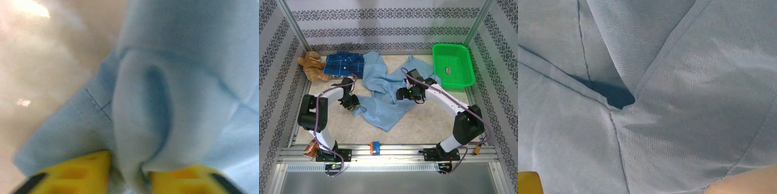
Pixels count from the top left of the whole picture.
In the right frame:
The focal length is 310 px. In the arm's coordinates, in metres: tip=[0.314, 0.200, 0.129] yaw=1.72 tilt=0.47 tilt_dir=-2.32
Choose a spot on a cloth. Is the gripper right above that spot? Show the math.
Cloth: at (670, 38)
Where the gripper would land: (709, 122)
Offset right in the picture: about -0.024 m
Offset up in the picture: about 0.048 m
Picture right, in the arm's axes = (cos(yaw), sin(yaw)) = (cos(1.72), sin(1.72)) = (-0.149, 0.989)
Picture up, in the arm's axes = (-sin(yaw), cos(yaw)) = (-0.989, -0.149)
Move = offset right * picture right + offset up * picture up = -0.024 * (-0.149, 0.989) + 0.048 * (-0.989, -0.149) = (-0.044, -0.031) m
Goal = tip + move = (0.314, 0.200) + (-0.044, -0.031) = (0.270, 0.169) m
Distance to move = sqrt((-0.044)^2 + (-0.031)^2) = 0.054 m
Lined up (within 0.02 m)? 0.054 >= 0.02, so no
